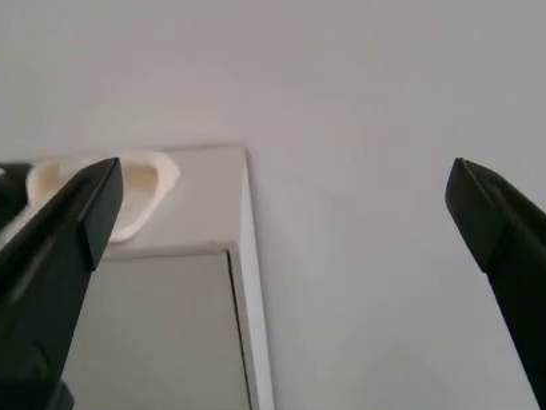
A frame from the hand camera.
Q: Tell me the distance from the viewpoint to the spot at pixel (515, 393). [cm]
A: about 84.2cm
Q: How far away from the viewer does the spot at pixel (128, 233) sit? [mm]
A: about 447mm
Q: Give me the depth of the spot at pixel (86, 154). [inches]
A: about 25.2in
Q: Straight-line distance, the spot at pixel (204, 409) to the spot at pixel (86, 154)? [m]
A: about 0.393m
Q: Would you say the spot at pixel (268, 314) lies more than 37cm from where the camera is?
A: yes
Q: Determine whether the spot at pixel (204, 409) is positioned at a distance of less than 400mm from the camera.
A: no
